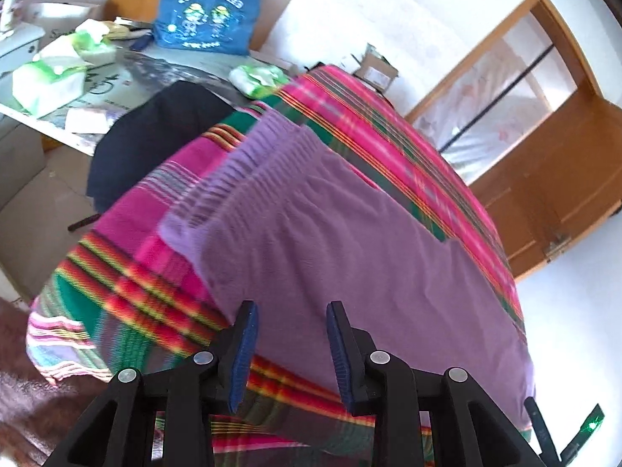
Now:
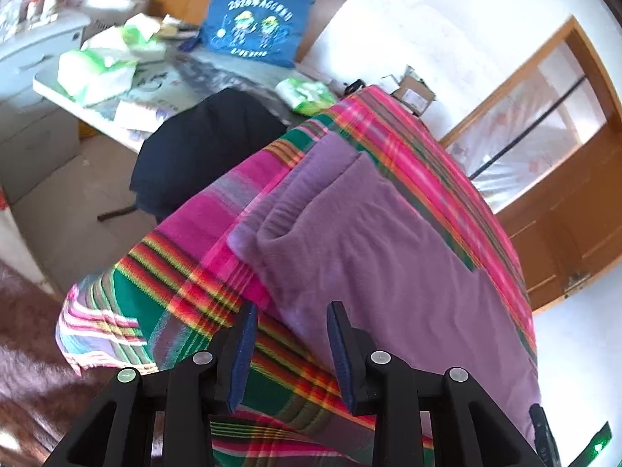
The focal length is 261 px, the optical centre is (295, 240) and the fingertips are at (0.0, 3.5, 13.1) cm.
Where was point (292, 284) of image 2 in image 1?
[226, 271]
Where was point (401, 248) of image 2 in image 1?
[355, 224]
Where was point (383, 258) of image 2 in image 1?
[332, 235]
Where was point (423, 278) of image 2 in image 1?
[384, 253]
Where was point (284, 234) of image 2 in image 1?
[211, 219]
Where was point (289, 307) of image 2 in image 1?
[222, 295]
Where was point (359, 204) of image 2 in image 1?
[301, 180]
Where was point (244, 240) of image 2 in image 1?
[174, 229]
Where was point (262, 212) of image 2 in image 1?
[192, 198]
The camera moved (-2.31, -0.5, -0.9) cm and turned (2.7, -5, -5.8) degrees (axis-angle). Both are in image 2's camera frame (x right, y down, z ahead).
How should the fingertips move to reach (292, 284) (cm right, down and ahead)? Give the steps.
Same point in image 1: (226, 271)
Lens distortion: small
Corrected for the turn = (226, 271) rotated by (-2.7, 5, 5.8) degrees = (246, 277)
Shift in x = 246 - 292 = -46 px
Pixels from centre = 246 - 295 = -49 px
Depth = (focal length × move right - pixels from centre × move ahead) / shift = (261 × (-2.31) - (-49) × (-0.9)) / (-46) = (-602.91 - 44.1) / (-46) = -647.01 / (-46) = 14.1 cm
Right of the camera = (x - centre x) × depth / focal length = (292 - 295) × 14.1 / 261 = -0.2 cm
Down from the camera = (y - centre y) × depth / focal length = (284 - 240) × 14.1 / 261 = 2.4 cm
From the fingertips = (right, down, depth) - fingertips = (-0.2, 2.4, 14.1) - (0.0, 3.5, 13.1) = (-0.2, -1.1, 1.0) cm
Is that point where the fingertips would close? maybe
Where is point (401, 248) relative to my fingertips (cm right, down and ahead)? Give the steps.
Same point in image 1: (355, 224)
Lens distortion: too large to triangulate
Depth ≈ 20.1 cm
Right of the camera ≈ 8.7 cm
Down from the camera ≈ 0.7 cm
From the fingertips = (right, down, depth) - fingertips = (8.7, 0.7, 20.1) - (0.0, 3.5, 13.1) = (8.7, -2.8, 7.0) cm
Is that point where the fingertips would close? no
